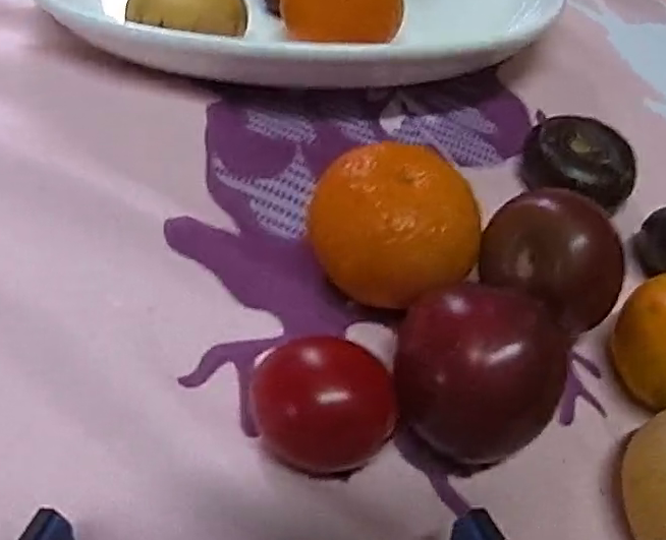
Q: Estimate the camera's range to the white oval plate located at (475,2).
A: 30.0 cm
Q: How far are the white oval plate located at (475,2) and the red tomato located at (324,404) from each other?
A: 25.4 cm
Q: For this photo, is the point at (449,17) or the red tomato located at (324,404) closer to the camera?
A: The red tomato located at (324,404)
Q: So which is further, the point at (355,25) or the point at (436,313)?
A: The point at (355,25)
